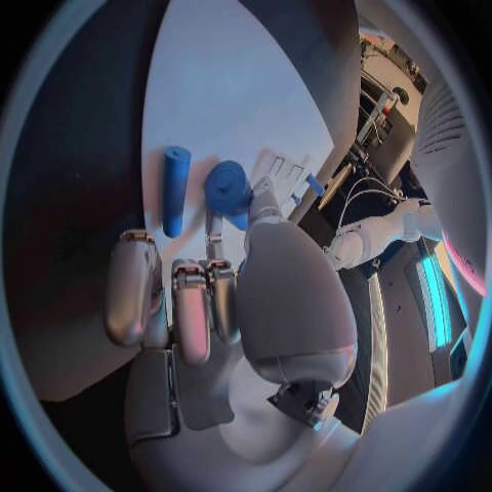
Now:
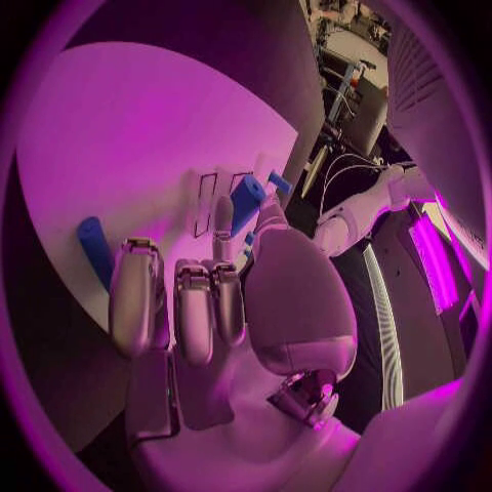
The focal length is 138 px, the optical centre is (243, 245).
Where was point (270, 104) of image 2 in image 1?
[323, 116]
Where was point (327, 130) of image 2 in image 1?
[354, 150]
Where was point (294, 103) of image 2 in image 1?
[338, 120]
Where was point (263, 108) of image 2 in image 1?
[319, 118]
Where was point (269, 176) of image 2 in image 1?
[307, 177]
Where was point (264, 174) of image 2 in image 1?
[305, 174]
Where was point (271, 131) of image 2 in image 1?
[318, 139]
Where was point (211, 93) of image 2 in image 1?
[295, 95]
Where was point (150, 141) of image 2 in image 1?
[254, 110]
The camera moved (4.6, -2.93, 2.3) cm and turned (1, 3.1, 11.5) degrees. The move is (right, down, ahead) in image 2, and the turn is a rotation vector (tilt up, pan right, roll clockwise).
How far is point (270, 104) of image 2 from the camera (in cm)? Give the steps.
In image 1: (323, 116)
Lens distortion: too large to triangulate
Depth by eye ≈ 13.8 cm
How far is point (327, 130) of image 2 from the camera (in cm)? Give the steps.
In image 1: (354, 150)
Lens distortion: too large to triangulate
Depth by eye ≈ 54.4 cm
